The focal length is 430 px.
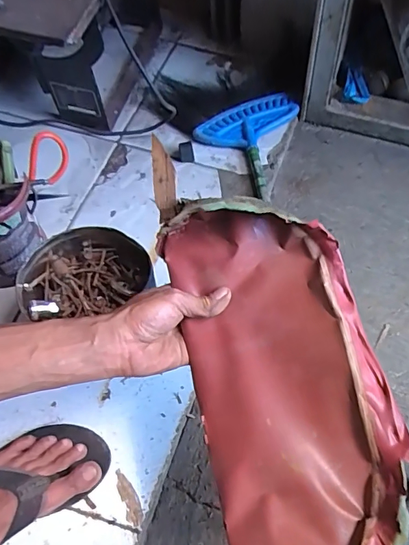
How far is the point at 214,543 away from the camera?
50.8 centimetres

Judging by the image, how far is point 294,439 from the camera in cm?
37.9

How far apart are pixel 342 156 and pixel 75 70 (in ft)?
1.58

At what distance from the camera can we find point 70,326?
398 millimetres

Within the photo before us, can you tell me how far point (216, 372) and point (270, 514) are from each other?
0.14 meters

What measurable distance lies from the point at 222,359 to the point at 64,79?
590mm

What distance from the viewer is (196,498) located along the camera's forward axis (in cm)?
53.8

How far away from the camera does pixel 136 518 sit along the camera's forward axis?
520 mm

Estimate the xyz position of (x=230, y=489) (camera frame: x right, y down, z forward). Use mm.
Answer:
(25, 205, 379)

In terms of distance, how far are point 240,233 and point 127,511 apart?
1.247 ft

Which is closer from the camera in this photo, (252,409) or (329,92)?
(252,409)

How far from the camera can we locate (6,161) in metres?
0.62

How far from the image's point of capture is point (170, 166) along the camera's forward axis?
17.23 inches

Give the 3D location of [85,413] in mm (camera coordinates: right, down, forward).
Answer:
(-162, 200, 594)

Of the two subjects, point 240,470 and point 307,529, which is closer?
point 307,529

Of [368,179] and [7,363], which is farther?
[368,179]

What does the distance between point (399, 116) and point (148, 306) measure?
2.323 feet

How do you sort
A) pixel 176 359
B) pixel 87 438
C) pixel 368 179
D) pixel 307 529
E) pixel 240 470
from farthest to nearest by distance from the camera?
pixel 368 179, pixel 87 438, pixel 176 359, pixel 240 470, pixel 307 529

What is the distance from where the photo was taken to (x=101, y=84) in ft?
3.02

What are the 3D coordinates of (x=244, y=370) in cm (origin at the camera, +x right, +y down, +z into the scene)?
(4.0, 9.9, 41.2)

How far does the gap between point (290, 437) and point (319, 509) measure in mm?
68

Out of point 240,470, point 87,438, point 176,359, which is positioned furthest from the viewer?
point 87,438

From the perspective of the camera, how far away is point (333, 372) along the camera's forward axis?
0.39 m
